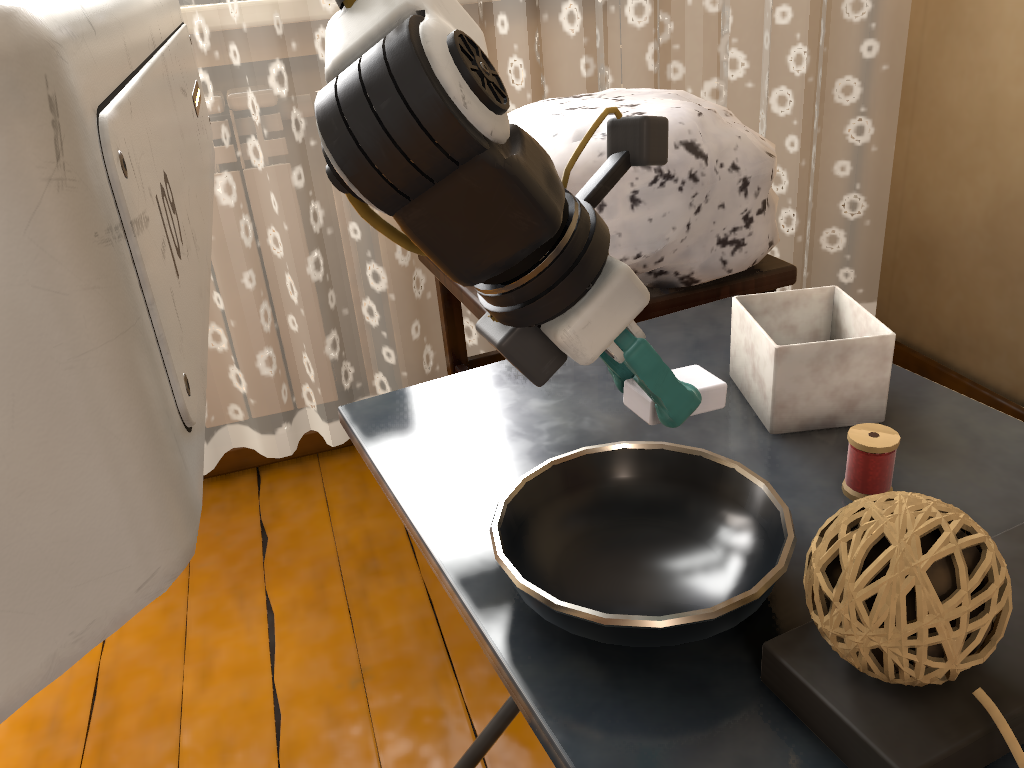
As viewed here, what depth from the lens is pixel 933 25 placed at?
1.479 meters

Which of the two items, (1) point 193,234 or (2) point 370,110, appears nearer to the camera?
(1) point 193,234

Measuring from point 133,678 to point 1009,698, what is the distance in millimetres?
1096

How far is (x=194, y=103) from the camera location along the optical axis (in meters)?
0.302

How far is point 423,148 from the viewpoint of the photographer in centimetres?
32.4

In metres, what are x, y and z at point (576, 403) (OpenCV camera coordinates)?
(0.052, 0.016, 0.677)

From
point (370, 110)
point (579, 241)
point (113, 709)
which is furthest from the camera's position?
point (113, 709)

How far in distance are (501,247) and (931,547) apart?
21.2cm

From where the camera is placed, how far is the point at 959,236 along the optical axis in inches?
59.95

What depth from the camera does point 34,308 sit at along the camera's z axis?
9.6cm

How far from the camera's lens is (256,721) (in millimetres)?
1055

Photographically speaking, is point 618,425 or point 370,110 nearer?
point 370,110

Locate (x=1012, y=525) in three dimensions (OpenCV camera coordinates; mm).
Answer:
(295, 83, 497)

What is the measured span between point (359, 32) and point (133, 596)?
0.970 ft

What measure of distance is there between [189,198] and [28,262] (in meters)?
0.119

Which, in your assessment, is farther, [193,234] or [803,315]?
[803,315]

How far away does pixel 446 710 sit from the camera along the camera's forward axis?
1045 mm

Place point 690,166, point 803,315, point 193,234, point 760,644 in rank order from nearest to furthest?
1. point 193,234
2. point 760,644
3. point 803,315
4. point 690,166

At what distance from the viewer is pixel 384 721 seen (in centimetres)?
103.8

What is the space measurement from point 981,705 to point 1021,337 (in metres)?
1.291

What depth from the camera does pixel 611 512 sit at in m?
0.528

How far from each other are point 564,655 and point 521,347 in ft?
0.536

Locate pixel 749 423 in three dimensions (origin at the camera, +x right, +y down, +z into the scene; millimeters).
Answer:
(176, 29, 626)
